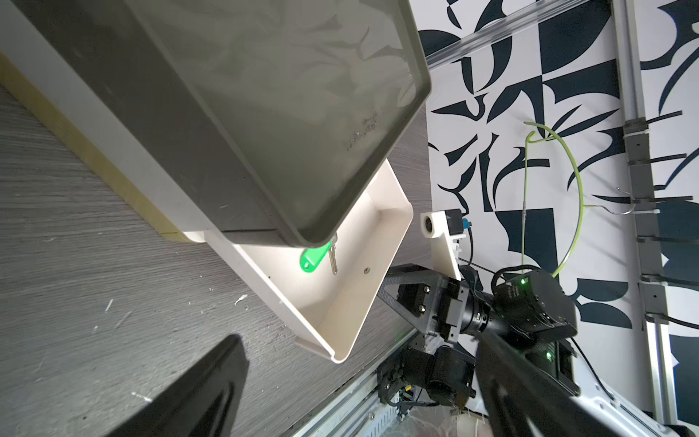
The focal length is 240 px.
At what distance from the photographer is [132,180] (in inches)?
6.54

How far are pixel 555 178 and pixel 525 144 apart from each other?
11.3 centimetres

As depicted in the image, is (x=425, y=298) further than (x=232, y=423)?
Yes

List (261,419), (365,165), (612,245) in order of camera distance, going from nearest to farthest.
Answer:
(365,165)
(261,419)
(612,245)

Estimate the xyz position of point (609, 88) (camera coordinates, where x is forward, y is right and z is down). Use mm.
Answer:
(561, 585, -264)

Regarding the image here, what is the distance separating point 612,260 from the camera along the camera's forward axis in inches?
22.13

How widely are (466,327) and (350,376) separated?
233 millimetres

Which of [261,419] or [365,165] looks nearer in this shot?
[365,165]

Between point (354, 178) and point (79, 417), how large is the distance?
276 millimetres

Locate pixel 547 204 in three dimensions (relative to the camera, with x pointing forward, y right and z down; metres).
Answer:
(0.637, 0.497, -0.014)

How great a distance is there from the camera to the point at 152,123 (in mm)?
100

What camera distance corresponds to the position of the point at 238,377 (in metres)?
0.098

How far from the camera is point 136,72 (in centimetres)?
8.2

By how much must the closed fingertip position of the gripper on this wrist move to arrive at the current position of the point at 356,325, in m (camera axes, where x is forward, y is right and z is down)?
(0.164, 0.001, 0.064)

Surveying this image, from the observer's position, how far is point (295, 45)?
11.5 cm

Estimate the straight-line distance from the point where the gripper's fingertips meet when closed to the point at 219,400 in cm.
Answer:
4.9

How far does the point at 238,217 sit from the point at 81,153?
17.8cm

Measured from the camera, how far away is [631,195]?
20.85 inches

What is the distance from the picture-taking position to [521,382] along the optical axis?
0.227 ft

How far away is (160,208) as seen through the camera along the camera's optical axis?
6.93 inches

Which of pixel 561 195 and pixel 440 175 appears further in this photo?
pixel 440 175

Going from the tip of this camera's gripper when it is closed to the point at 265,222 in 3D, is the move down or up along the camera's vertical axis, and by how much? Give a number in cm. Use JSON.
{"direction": "up", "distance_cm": 4.6}

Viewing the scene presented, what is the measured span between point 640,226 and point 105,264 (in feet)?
2.846

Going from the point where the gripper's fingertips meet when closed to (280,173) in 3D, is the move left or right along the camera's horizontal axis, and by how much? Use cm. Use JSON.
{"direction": "left", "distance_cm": 3.2}

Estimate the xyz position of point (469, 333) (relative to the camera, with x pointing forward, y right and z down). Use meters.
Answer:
(0.313, 0.145, 0.148)

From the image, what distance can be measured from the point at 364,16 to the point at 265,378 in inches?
14.54

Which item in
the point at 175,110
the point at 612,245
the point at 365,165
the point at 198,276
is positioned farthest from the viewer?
the point at 612,245
